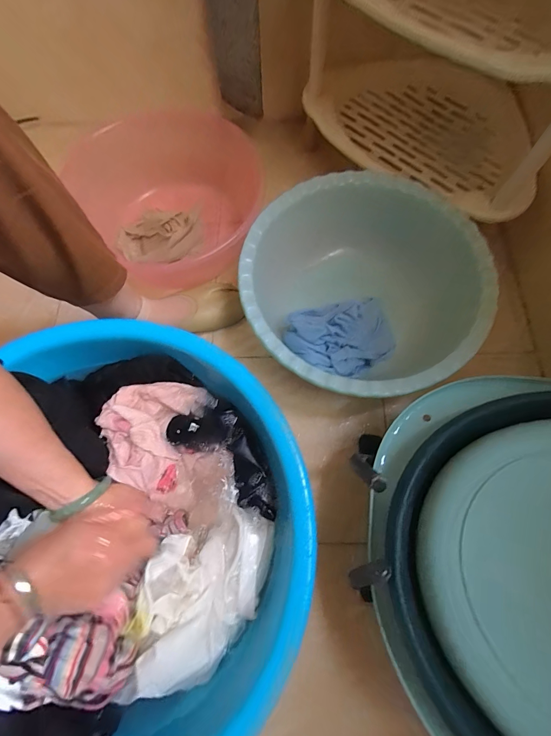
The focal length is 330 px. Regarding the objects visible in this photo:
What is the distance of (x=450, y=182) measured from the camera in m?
0.603

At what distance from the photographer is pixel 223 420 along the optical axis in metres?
0.443

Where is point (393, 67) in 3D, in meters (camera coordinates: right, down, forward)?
(0.232, -0.589, 0.643)

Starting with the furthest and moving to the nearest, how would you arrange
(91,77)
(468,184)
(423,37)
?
(91,77)
(468,184)
(423,37)

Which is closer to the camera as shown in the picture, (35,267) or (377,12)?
(35,267)

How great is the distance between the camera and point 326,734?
410mm

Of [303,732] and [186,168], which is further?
[186,168]

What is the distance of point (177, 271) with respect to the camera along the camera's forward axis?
644mm

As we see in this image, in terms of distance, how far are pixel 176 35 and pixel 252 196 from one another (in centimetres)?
30.7

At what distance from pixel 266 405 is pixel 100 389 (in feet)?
0.773

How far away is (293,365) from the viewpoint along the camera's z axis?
17.81 inches

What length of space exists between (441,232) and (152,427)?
52.0 cm

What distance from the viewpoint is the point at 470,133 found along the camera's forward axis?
25.91 inches

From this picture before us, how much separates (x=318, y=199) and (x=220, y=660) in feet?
2.149

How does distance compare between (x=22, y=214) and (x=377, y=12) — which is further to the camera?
(x=377, y=12)

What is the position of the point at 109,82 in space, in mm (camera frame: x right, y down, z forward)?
(-350, -601, 691)

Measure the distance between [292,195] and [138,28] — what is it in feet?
1.502

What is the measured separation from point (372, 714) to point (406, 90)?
1.047m

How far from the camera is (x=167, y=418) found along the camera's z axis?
44.9 centimetres

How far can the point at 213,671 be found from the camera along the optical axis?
362 millimetres

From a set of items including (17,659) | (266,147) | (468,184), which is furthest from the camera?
(266,147)

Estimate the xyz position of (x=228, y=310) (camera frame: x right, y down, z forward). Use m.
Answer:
(-0.086, -0.105, 0.602)

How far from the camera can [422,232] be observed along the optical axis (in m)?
0.541
